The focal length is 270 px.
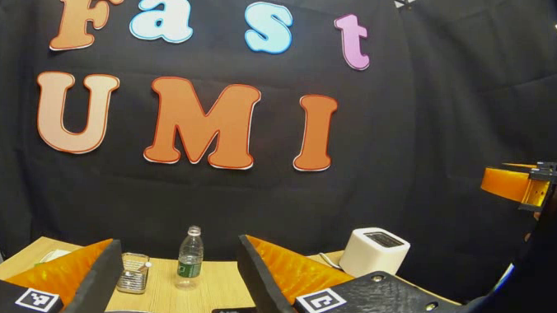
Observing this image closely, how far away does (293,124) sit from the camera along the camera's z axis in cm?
90.5

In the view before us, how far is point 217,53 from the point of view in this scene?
76.8 cm

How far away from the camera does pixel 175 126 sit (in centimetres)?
75.1

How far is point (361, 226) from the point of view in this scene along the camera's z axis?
0.977 meters

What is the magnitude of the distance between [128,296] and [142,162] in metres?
0.465

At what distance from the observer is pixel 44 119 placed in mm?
574

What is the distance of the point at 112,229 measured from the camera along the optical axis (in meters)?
0.731

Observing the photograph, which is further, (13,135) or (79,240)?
(79,240)

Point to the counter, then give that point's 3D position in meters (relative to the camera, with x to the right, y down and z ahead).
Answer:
(162, 294), at (-0.252, 0.431, 0.566)

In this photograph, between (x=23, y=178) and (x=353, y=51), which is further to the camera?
(x=353, y=51)

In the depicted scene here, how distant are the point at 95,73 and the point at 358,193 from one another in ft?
3.425

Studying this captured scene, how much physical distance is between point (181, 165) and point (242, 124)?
0.243 m

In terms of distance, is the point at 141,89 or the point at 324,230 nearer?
the point at 141,89

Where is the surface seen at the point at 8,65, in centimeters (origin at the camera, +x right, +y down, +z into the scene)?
(-88.1, -32.3, 47.7)

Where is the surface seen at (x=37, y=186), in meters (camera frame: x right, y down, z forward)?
(-0.772, 0.163, 0.605)

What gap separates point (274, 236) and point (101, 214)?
618mm

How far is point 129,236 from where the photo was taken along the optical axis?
2.485ft

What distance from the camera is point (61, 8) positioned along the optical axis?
1.704ft
